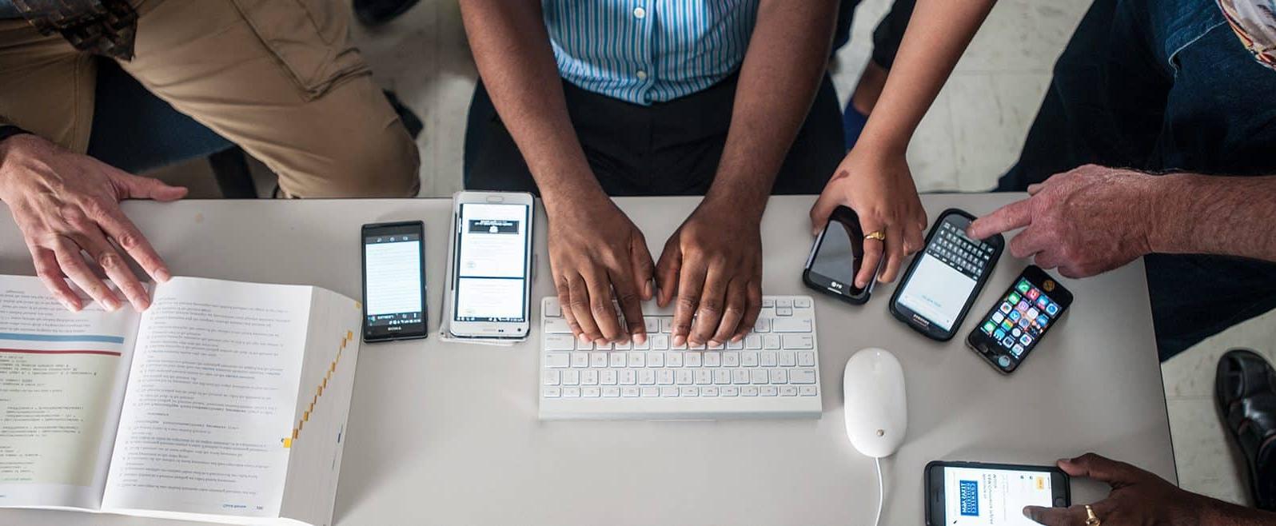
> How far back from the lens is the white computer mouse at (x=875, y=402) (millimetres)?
About 1024 millimetres.
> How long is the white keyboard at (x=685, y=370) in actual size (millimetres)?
278 millimetres, roughly.
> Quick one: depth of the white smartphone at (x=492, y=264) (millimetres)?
1095 millimetres, roughly.
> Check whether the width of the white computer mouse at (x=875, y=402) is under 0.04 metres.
No.
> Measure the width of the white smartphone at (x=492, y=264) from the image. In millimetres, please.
About 82 millimetres.
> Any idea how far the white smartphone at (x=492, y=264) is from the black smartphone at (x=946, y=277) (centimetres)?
Just about 47.4 centimetres.
